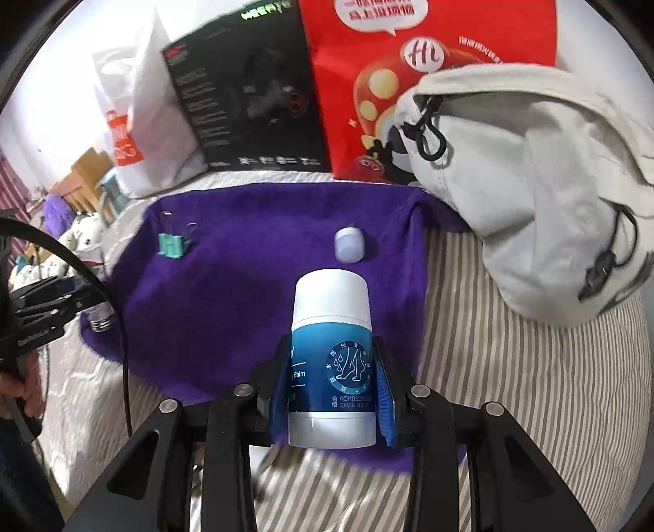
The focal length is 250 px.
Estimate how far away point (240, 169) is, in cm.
33.6
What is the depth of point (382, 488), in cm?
11.9
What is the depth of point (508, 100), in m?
0.08
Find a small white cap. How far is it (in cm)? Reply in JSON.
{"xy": [348, 244], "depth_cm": 19.8}
